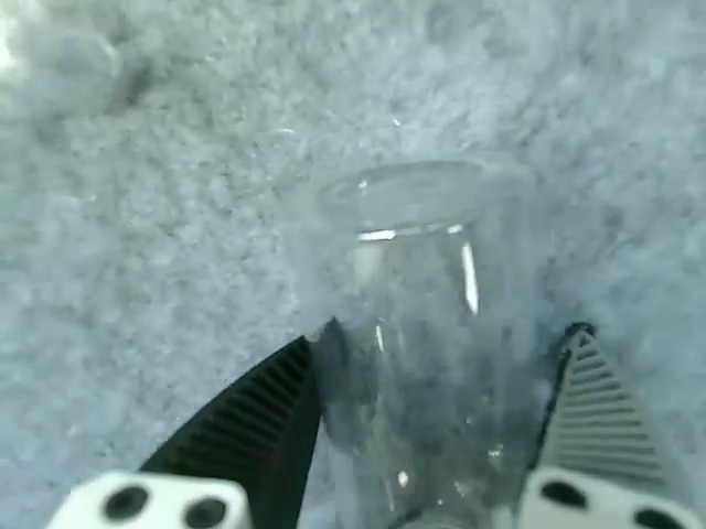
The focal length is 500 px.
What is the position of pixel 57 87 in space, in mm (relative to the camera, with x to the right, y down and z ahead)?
(-56, -33, 94)

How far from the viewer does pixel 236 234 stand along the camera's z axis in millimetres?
103

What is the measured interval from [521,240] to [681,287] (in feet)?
0.112

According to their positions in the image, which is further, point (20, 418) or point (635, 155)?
point (20, 418)

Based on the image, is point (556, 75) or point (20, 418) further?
point (20, 418)

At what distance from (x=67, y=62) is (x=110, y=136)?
0.015m

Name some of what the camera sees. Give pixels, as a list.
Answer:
- topless clear bottle (419, 244)

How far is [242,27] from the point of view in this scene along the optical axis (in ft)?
0.287

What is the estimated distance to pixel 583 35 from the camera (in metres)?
0.083

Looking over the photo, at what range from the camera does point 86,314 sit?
11.4cm

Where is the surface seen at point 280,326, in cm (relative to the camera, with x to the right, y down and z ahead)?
(-1.6, 1.4, 11.0)

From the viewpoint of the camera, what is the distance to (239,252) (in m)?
0.104

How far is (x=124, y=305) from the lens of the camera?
0.112 metres

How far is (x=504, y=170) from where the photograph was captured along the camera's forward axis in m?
0.092

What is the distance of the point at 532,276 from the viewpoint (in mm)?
98

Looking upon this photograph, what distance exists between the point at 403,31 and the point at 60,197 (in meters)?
0.076
